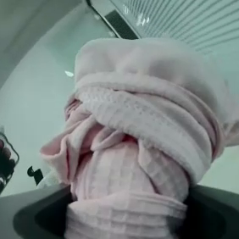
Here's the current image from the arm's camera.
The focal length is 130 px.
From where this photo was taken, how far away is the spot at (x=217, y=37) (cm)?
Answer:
The spot at (x=217, y=37) sits about 31.6 centimeters away.
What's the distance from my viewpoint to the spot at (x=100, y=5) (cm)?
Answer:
Roughly 152.4 centimeters.
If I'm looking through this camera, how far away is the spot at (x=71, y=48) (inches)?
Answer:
Depth: 67.1 inches.
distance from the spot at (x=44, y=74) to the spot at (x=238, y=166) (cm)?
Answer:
It comes to 235.7 centimeters.
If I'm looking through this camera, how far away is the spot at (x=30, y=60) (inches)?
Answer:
Depth: 69.5 inches.
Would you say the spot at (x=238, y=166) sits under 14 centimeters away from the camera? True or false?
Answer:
False.
